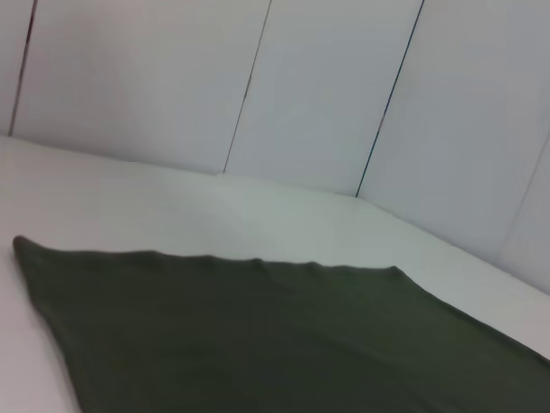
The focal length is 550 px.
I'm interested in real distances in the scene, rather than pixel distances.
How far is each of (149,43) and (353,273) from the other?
1.740 ft

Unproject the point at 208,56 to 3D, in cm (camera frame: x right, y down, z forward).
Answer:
(-12.2, -27.4, 101.1)

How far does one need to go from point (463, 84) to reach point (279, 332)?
843 millimetres

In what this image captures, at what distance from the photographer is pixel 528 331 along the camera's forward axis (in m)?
0.727

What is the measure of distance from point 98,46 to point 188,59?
160 millimetres

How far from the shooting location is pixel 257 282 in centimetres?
60.8

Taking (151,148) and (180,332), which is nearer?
(180,332)

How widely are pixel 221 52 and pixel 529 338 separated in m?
0.692

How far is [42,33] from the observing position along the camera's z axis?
2.817ft

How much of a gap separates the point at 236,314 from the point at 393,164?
853 millimetres

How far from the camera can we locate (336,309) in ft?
1.964

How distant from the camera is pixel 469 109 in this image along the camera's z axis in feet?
3.735

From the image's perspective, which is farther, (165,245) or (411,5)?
(411,5)

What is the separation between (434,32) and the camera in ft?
4.015

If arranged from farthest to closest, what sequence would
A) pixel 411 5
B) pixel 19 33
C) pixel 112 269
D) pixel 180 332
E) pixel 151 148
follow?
pixel 411 5 → pixel 151 148 → pixel 19 33 → pixel 112 269 → pixel 180 332

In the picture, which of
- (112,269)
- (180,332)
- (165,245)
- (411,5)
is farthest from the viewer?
(411,5)

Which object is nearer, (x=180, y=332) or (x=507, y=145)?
(x=180, y=332)

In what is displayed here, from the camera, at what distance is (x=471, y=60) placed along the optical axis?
114.4 centimetres

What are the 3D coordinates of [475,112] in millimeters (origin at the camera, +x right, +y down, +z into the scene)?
(404, -189, 1126)

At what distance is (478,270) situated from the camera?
0.993 meters

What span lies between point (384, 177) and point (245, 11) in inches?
20.10

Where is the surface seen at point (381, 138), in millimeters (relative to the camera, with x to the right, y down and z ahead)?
(253, -163, 1316)

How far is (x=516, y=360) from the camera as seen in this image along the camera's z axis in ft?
1.987
